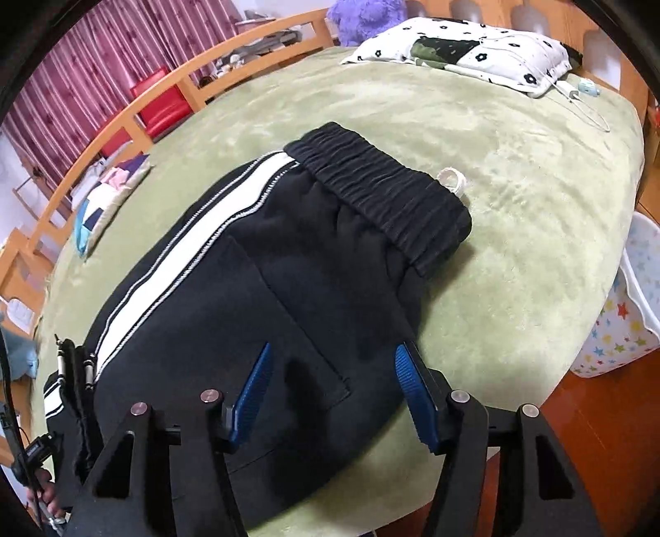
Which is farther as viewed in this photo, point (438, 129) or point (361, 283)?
point (438, 129)

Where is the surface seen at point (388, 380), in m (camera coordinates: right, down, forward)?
(0.027, 0.051, 0.122)

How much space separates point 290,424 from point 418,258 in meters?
0.113

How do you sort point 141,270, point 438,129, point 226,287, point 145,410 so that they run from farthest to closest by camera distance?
point 438,129
point 141,270
point 226,287
point 145,410

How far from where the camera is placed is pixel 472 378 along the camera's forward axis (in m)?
0.117

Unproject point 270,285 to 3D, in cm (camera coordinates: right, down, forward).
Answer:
(-4.1, 0.2, 15.7)

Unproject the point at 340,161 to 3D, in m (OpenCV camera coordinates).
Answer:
(0.004, -0.081, 0.159)

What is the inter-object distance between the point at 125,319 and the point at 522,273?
331 mm

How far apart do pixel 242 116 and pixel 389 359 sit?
0.647m

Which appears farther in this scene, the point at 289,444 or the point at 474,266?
the point at 474,266

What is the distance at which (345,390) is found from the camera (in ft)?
0.409

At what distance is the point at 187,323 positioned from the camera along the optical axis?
0.524ft

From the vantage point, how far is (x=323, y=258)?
0.497 feet

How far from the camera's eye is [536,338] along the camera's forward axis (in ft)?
0.371

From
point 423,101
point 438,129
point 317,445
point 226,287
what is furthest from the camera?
point 423,101

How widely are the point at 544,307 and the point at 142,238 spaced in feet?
1.672

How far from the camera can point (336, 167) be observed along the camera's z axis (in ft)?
0.516

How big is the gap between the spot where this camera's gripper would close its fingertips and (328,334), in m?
0.013

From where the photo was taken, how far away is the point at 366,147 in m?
0.165

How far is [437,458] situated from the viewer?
10.1 cm

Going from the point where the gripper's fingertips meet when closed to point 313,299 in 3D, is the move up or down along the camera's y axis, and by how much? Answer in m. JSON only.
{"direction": "up", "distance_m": 0.026}

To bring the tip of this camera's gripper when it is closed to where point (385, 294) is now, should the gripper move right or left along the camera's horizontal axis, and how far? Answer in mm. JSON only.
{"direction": "right", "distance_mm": 26}

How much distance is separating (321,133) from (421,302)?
148mm

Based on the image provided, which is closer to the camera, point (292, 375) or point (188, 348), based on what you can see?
point (292, 375)

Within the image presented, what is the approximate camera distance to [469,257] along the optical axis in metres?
0.153

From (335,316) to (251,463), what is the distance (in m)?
0.099

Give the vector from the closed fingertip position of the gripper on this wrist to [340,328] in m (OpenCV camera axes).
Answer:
(0.001, -0.011, 0.008)
